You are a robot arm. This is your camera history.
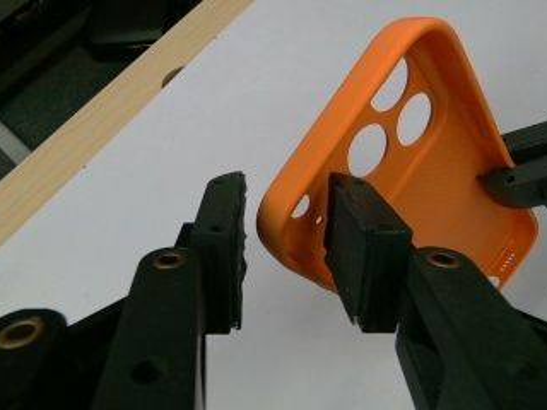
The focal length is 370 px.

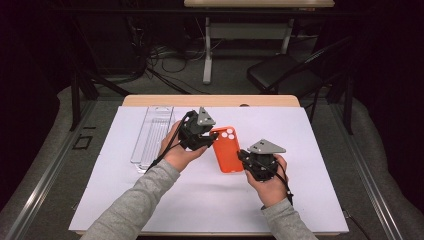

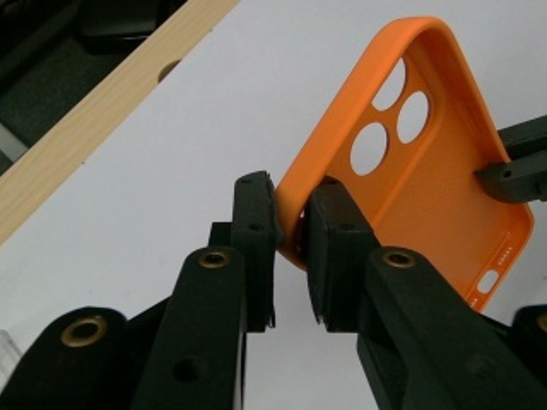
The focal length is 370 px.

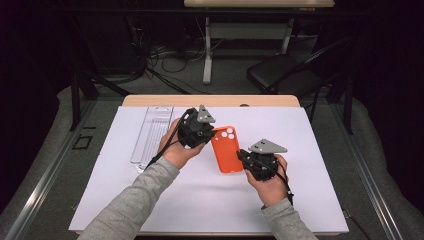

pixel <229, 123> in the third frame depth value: 0.351 metres
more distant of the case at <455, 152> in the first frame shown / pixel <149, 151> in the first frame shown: Pixel <149, 151> in the first frame shown
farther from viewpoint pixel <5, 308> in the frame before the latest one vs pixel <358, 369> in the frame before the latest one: Pixel <5, 308> in the frame before the latest one
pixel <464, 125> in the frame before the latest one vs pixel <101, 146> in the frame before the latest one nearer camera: Pixel <464, 125> in the frame before the latest one
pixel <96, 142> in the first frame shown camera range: 0.400 metres
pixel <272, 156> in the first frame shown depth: 0.328 metres
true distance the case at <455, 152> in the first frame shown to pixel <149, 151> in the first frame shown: 0.286 metres
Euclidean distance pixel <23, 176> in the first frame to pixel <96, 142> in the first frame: 0.087 metres
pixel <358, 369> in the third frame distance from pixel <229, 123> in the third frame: 0.235 metres
